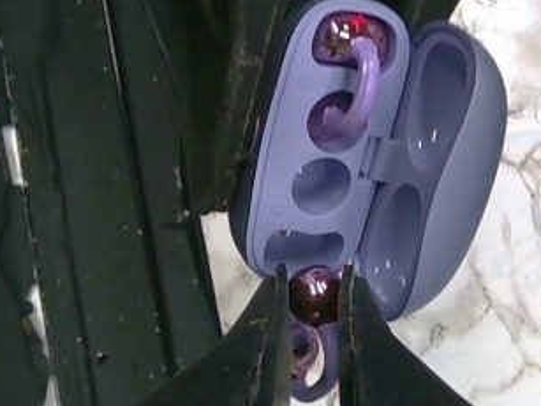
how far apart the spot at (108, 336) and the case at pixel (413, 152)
29.4 cm
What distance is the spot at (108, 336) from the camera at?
It's roughly 39.7 cm from the lens.
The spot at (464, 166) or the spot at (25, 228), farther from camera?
The spot at (25, 228) is deeper.
